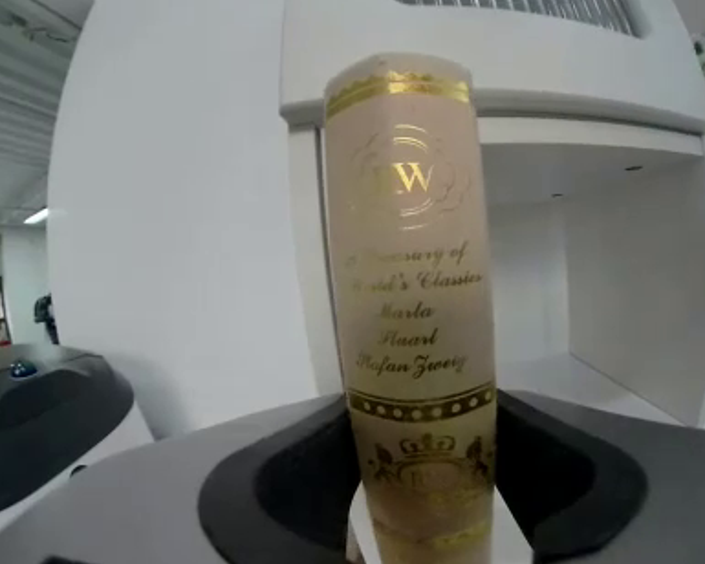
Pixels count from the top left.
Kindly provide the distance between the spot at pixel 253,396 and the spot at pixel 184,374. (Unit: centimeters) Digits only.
17.7

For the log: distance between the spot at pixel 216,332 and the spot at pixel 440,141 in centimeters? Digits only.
57.2

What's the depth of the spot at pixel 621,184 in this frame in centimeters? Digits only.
17.7

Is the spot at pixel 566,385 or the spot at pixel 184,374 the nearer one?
spot at pixel 566,385

